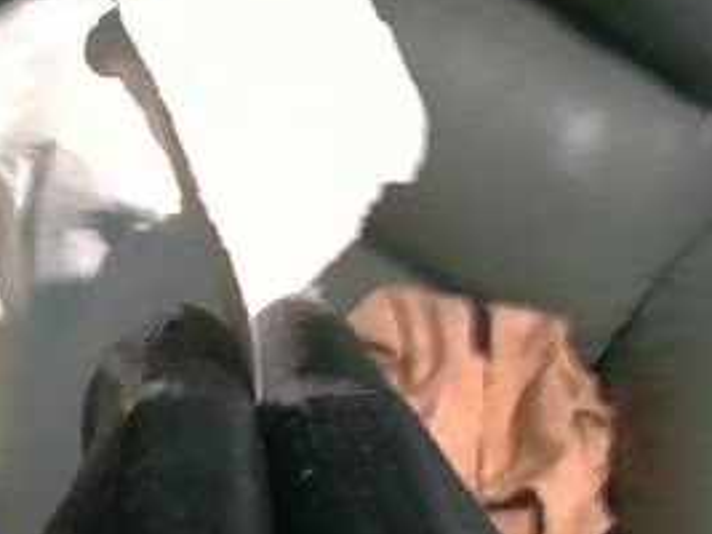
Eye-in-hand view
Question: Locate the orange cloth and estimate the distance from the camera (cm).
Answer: (494, 407), 77cm

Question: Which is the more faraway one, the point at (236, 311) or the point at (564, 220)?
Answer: point at (564, 220)

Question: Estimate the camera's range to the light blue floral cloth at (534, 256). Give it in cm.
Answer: Can't see any light blue floral cloth

